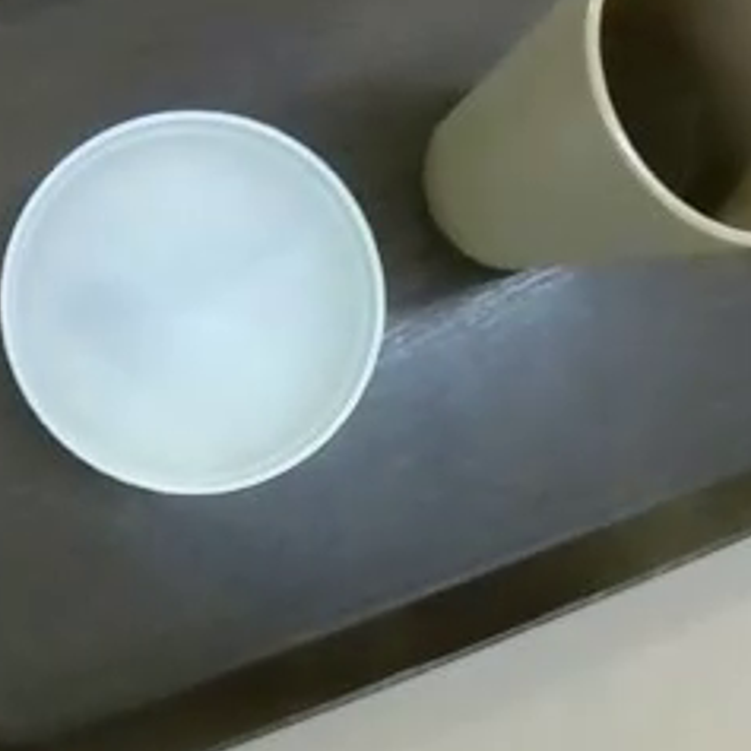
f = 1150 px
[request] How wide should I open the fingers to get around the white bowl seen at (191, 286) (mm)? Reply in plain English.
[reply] Best guess: 125 millimetres.
